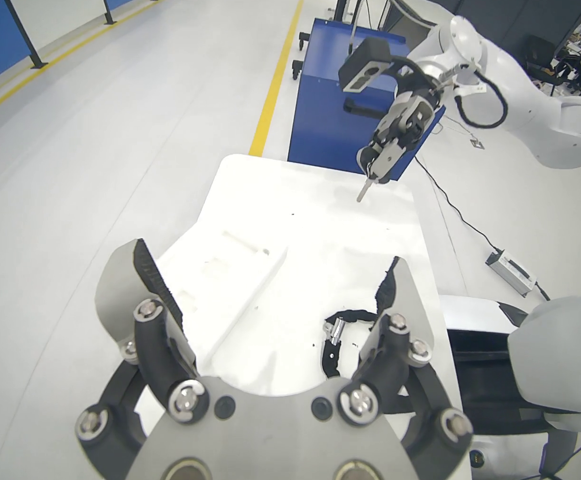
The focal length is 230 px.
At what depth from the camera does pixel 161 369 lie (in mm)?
66

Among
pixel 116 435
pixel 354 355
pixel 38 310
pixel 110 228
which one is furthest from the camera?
pixel 110 228

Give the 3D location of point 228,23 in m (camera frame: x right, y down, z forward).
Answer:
(-0.870, -3.075, 3.091)

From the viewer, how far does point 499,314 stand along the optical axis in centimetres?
83.1

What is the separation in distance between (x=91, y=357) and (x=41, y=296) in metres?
0.421

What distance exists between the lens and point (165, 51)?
2396 mm

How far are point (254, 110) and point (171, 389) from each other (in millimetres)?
2242

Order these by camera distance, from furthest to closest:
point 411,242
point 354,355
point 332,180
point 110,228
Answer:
point 110,228, point 332,180, point 411,242, point 354,355

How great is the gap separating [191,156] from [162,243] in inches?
27.93

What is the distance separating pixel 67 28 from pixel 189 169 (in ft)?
9.694

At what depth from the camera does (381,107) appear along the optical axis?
64.5 centimetres

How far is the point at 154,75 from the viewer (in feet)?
6.837

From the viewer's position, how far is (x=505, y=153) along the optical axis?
2213 millimetres

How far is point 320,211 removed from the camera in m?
0.635

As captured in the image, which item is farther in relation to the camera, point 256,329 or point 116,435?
point 256,329

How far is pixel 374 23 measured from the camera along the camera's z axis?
3.509 metres

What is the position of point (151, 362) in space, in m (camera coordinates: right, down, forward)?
(-0.044, 0.039, 0.067)

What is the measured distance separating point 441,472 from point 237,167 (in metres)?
0.717

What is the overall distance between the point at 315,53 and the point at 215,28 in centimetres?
336.5

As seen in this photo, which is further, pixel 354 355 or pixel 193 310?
pixel 354 355

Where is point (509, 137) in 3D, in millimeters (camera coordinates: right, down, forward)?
(2323, -1084, 2401)

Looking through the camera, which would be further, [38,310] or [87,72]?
[87,72]

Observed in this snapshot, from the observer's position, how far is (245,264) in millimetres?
475
